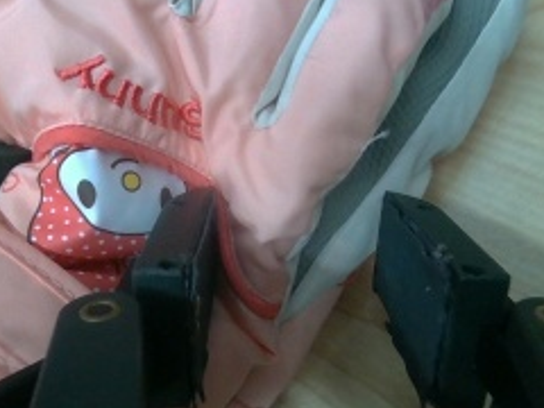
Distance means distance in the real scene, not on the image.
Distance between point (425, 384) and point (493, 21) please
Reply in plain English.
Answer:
About 74 millimetres.
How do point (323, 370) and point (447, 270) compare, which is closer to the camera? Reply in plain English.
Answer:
The closer one is point (447, 270).
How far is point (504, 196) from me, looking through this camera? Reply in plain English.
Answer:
Roughly 120 millimetres.
